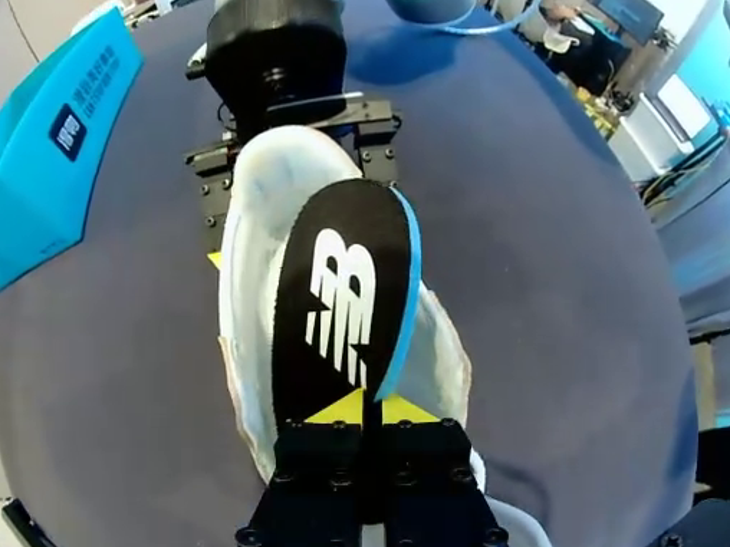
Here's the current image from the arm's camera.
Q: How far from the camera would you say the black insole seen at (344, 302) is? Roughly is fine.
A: Close to 11 cm.
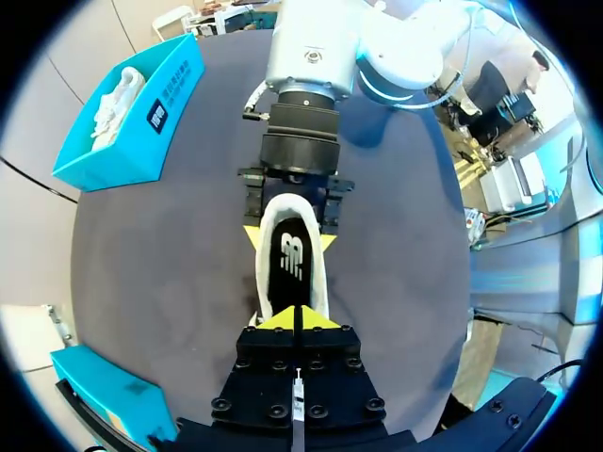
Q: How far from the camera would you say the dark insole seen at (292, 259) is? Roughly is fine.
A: Close to 26 cm.
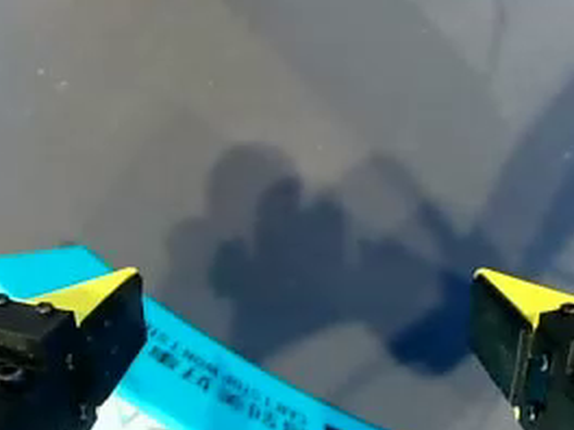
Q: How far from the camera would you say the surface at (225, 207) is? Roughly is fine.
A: Close to 35 cm.
